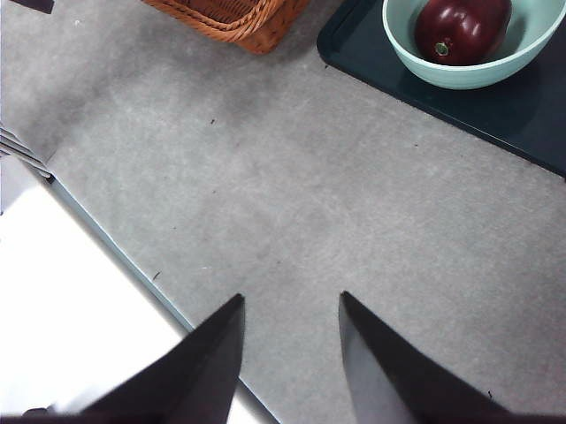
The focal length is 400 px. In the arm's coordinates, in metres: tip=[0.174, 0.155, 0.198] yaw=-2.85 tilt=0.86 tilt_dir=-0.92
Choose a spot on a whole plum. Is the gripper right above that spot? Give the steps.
Whole plum: pixel (462, 28)
Going straight down, the gripper lands at: (386, 352)
Error right in the image ≈ 0.080 m
Error up in the image ≈ 0.208 m
Image right, in the arm's axes = (cos(yaw), sin(yaw)) = (cos(-2.85), sin(-2.85)) = (-0.958, -0.287)
Image up, in the arm's axes = (-sin(yaw), cos(yaw)) = (0.287, -0.958)
Move = error right × image right + error up × image up = 0.080 × (-0.958, -0.287) + 0.208 × (0.287, -0.958) = (-0.017, -0.222) m
Target = tip + move = (0.174, 0.155) + (-0.017, -0.222) = (0.157, -0.067) m
Distance to move = √((-0.017)² + (-0.222)²) = 0.223 m
Lined up (within 0.02 m)? 0.223 ≥ 0.02, so no
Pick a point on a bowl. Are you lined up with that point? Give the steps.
Bowl: pixel (460, 75)
Going straight down, the gripper lands at: (386, 352)
Error right in the image ≈ 0.073 m
Error up in the image ≈ 0.169 m
Image right, in the arm's axes = (cos(yaw), sin(yaw)) = (cos(-2.85), sin(-2.85)) = (-0.958, -0.287)
Image up, in the arm's axes = (-sin(yaw), cos(yaw)) = (0.287, -0.958)
Move = error right × image right + error up × image up = 0.073 × (-0.958, -0.287) + 0.169 × (0.287, -0.958) = (-0.021, -0.183) m
Target = tip + move = (0.174, 0.155) + (-0.021, -0.183) = (0.153, -0.028) m
Distance to move = √((-0.021)² + (-0.183)²) = 0.184 m
Lined up (within 0.02 m)? 0.184 ≥ 0.02, so no
